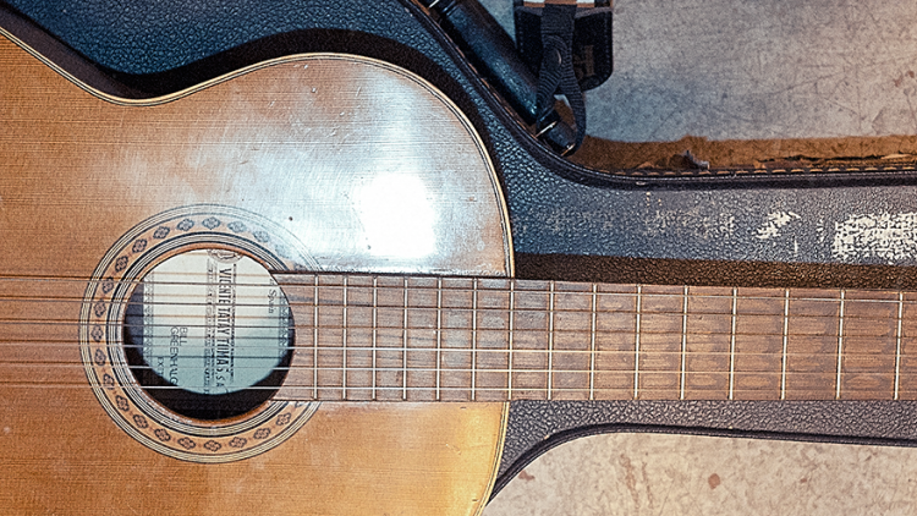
**Determine whether the fret wire at (317, 338) is located at a distance greater than 30 cm from the camera. Return JSON.**
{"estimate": true}

**Of the two, pixel (55, 317) and pixel (855, 22), which is closest to the camera? Return JSON.**
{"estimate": "pixel (55, 317)"}

**Estimate the true distance between the guitar soundhole at (208, 335) and the fret wire at (317, 338). Use centimetres. Return JSON.**
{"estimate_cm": 7}

**What's the range from the camera to the guitar soundhole at (208, 335), in centimetres? Return JSON.**
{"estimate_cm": 46}

**Distance, pixel (532, 305) to pixel (855, 22), in centimetres? Return JSON.**
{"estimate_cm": 28}

**What's the camera's distance to pixel (532, 305), in centimetres? Return JSON.**
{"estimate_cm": 43}

